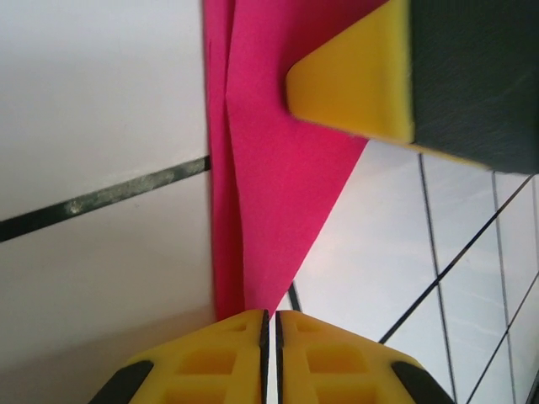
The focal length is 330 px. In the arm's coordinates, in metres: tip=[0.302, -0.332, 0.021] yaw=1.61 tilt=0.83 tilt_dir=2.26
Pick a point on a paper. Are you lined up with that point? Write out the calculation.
Paper: pixel (269, 186)
Spot straight below the gripper: (248, 314)
Gap right in the picture ~ 0.007 m
Gap up in the picture ~ 0.040 m
Picture right, in the arm's axes = (cos(yaw), sin(yaw)) = (cos(1.61), sin(1.61)) = (-0.039, 0.999)
Picture up, in the arm's axes = (-sin(yaw), cos(yaw)) = (-0.999, -0.039)
Move = gap right * picture right + gap up * picture up = 0.007 * (-0.039, 0.999) + 0.040 * (-0.999, -0.039) = (-0.040, 0.005) m
Target = tip + move = (0.302, -0.332) + (-0.040, 0.005) = (0.262, -0.327) m
Length of the move = sqrt((-0.040)**2 + 0.005**2) = 0.040 m
Lined up (within 0.02 m)? 0.040 >= 0.02, so no
